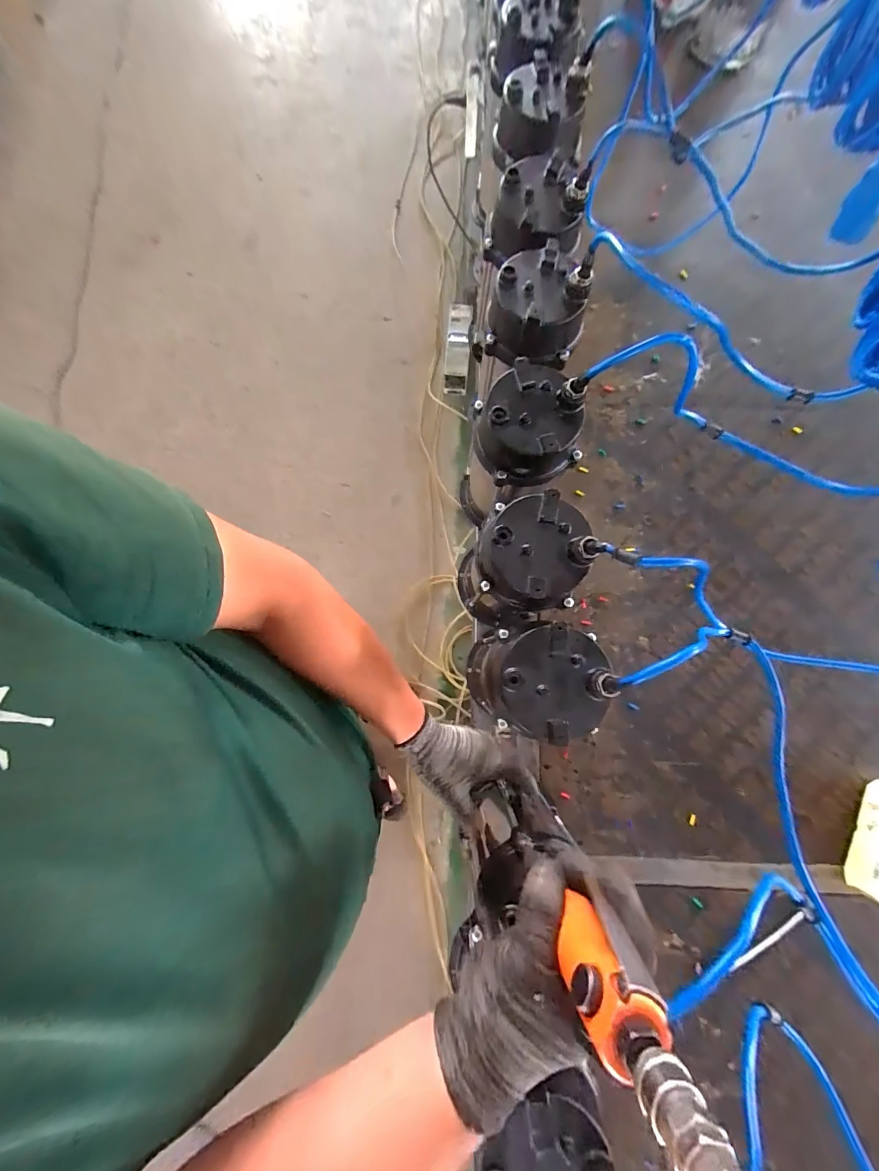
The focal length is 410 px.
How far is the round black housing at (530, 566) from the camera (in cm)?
44.1
